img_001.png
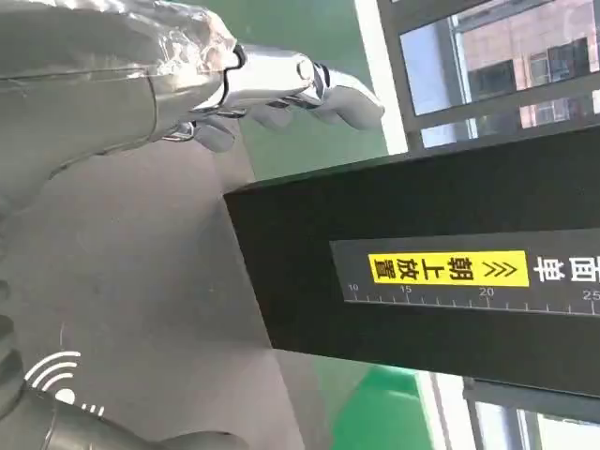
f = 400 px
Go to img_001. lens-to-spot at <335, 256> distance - 27 cm
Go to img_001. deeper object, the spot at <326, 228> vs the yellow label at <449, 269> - the spot at <326, 228>
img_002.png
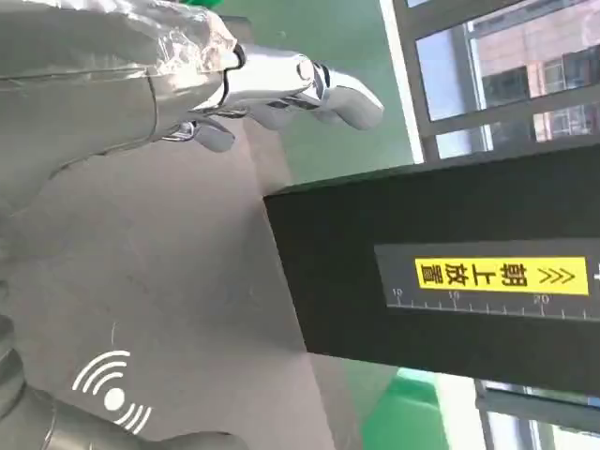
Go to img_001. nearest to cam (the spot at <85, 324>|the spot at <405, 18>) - the spot at <85, 324>
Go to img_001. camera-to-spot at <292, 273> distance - 29 cm
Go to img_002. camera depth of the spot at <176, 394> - 24 cm
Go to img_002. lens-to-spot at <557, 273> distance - 21 cm
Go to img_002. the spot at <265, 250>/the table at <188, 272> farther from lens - the spot at <265, 250>
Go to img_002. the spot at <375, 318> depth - 28 cm
